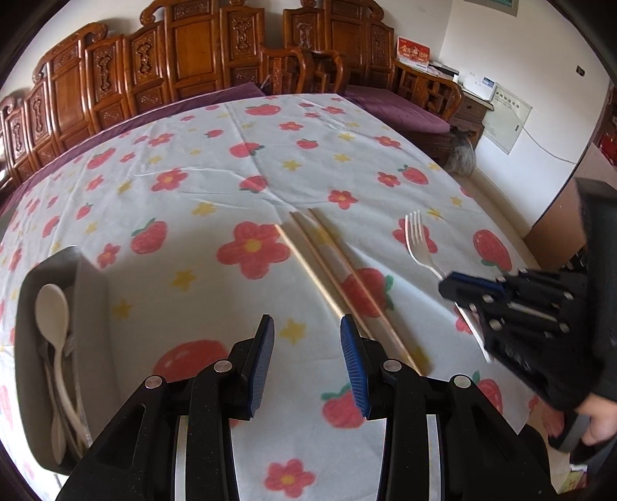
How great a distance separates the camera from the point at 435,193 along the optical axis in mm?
314

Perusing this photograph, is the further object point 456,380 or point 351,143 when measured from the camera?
point 351,143

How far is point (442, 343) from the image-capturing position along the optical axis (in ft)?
0.605

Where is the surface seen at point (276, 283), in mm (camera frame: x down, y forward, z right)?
(19, 206, -28)

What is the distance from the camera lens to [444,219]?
11.08 inches

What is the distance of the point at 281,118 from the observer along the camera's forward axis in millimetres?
411

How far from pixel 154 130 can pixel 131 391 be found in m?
0.513

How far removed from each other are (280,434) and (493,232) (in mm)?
380

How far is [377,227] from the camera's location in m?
0.257

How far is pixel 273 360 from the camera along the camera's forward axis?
16.9cm

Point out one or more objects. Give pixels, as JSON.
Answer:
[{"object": "white spoon", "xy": [52, 304]}, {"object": "grey holder", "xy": [90, 308]}]

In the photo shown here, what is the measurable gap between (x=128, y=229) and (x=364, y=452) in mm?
330

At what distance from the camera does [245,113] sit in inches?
16.61

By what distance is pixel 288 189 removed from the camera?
0.279m

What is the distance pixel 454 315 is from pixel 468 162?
5.365 ft

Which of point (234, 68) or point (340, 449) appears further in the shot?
point (234, 68)

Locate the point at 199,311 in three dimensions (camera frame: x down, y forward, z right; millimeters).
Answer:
(42, 184, -92)

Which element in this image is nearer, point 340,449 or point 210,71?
point 340,449
